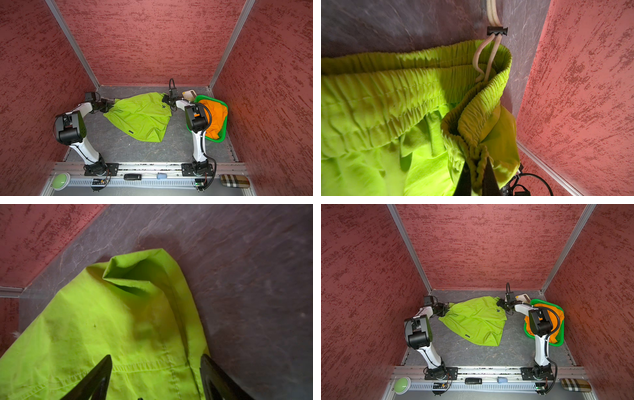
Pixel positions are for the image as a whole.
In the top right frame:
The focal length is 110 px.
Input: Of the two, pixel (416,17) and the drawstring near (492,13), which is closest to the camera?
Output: pixel (416,17)
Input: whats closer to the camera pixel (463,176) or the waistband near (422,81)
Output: pixel (463,176)
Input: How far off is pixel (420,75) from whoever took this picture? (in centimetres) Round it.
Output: ~9 cm
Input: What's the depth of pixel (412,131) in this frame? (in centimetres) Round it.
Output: ~10 cm
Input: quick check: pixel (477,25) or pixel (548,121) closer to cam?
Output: pixel (477,25)
